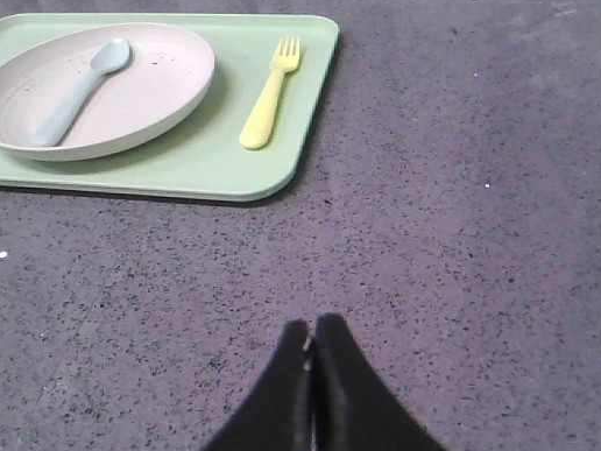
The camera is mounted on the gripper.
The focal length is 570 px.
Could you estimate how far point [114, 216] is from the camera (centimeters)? 39.2cm.
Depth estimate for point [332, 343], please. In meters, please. 0.100m.
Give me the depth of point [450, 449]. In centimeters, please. 25.9cm.
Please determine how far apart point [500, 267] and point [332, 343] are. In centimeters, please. 25.3cm.
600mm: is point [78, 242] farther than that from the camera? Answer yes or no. No.
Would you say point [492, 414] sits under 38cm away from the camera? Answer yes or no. Yes.
